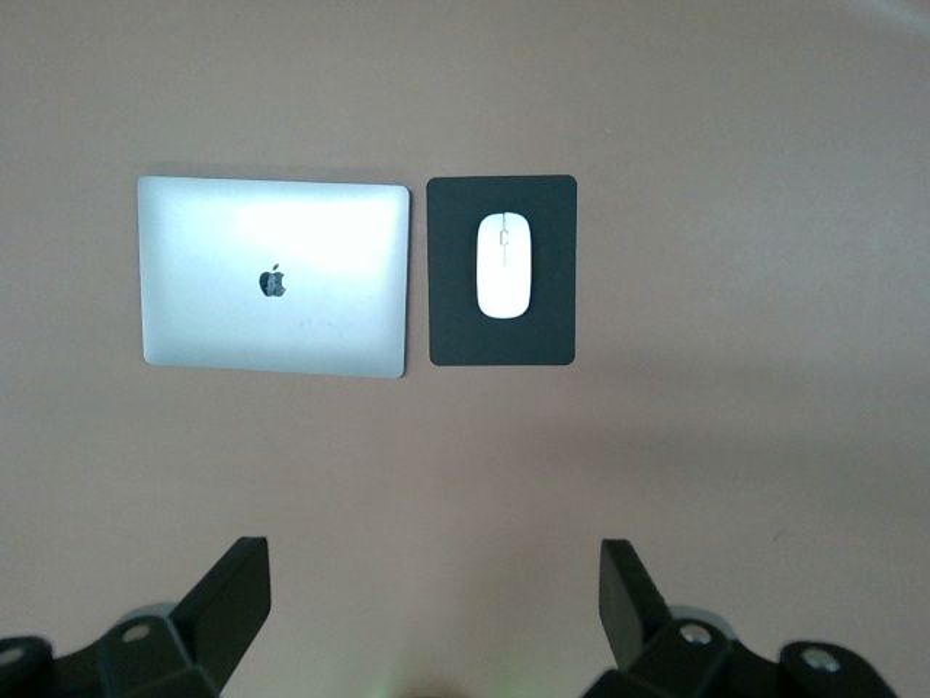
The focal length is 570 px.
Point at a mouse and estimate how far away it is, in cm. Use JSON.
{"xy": [504, 246], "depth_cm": 61.4}
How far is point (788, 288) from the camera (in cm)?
62.1
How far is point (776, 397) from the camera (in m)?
0.639
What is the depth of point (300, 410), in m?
0.657
